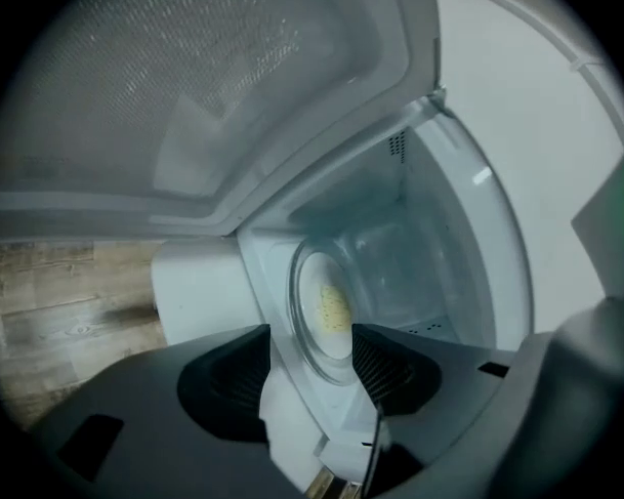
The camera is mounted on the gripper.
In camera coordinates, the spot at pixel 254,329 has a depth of 8.0 cm.
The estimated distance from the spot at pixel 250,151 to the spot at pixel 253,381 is 13.3 cm.
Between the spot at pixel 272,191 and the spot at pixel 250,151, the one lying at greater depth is the spot at pixel 272,191.
